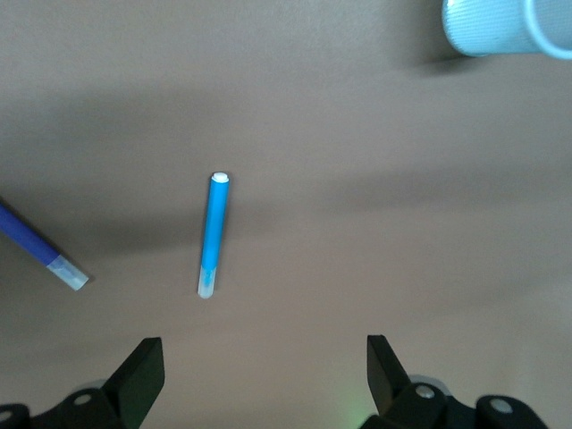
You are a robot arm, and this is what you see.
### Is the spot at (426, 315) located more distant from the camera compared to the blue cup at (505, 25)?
Yes.

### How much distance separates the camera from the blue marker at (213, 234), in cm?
32.7 centimetres.

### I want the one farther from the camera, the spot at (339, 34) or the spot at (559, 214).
The spot at (559, 214).

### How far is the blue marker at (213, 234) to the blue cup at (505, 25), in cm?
27.7 centimetres.

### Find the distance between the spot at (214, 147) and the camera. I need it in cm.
30.8 centimetres.

